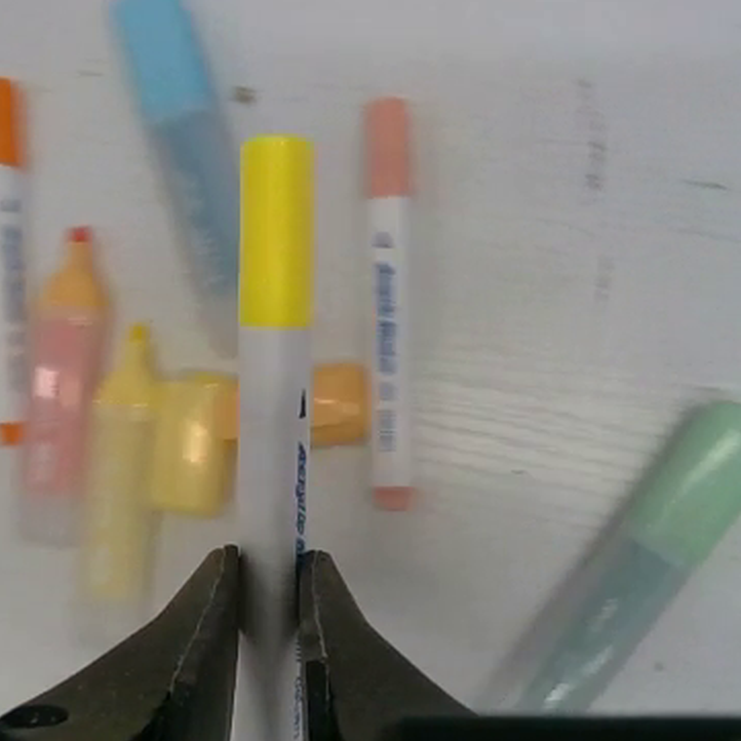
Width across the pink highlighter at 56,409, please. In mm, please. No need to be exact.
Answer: 22 mm
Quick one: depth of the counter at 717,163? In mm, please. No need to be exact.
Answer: 229 mm
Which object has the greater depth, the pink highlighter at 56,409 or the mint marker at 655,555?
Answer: the pink highlighter
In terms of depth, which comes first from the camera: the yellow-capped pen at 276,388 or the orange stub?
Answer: the yellow-capped pen
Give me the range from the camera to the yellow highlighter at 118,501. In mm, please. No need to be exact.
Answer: 249 mm
